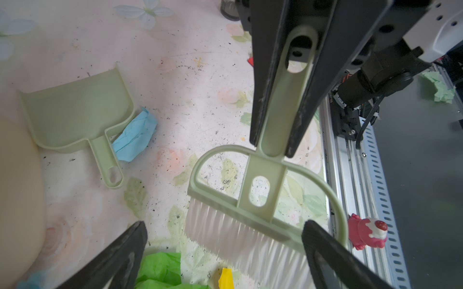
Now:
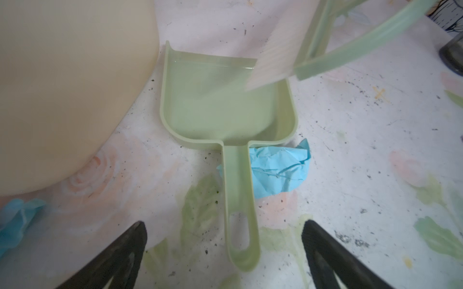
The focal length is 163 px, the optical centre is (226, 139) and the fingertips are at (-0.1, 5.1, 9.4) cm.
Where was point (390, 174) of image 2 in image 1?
[222, 104]
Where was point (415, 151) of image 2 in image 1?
[229, 83]
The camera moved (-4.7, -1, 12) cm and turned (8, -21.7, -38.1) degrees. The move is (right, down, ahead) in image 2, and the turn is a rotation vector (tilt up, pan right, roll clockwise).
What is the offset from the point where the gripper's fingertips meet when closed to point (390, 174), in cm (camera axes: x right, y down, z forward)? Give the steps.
Match in image 1: (222, 104)
Lens distortion: small
Without the rotation = (222, 104) rotated by (-8, 21.7, 38.1) degrees = (298, 150)
Parallax in x = 298 - 390 = -92 px
Pixels from centre = 298 - 226 = 72 px
Depth = (focal length * move right - pixels from centre * move ahead) / parallax = (163 * (-4.7) - 72 * 12) / (-92) = (-766.1 - 864) / (-92) = -1630.1 / (-92) = 17.7 cm
Right of the camera: about 18.0 cm
Down from the camera: about 3.6 cm
From the fingertips = (right, down, depth) - fingertips = (18.0, 3.6, 17.7) - (-0.1, 5.1, 9.4) = (18.1, -1.5, 8.3) cm
Would the fingertips close on that exact spot? no
